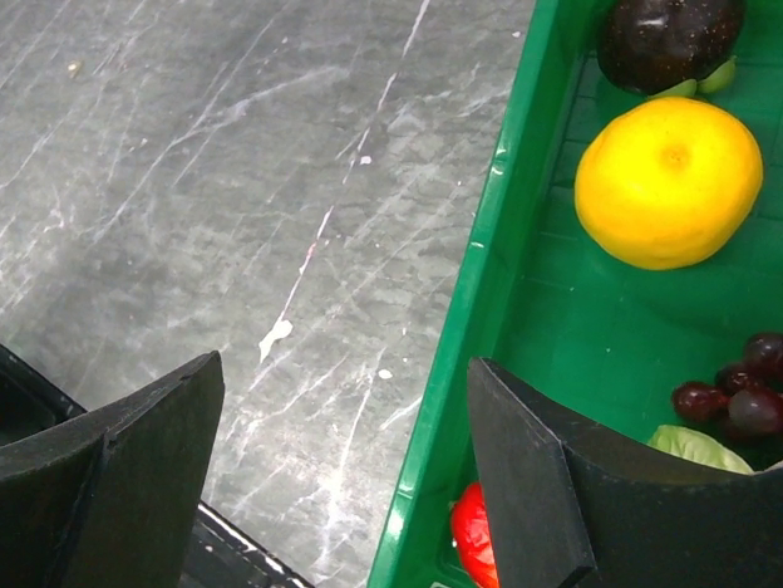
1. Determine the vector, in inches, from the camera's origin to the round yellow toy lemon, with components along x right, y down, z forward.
(5.0, -1.9, 8.9)
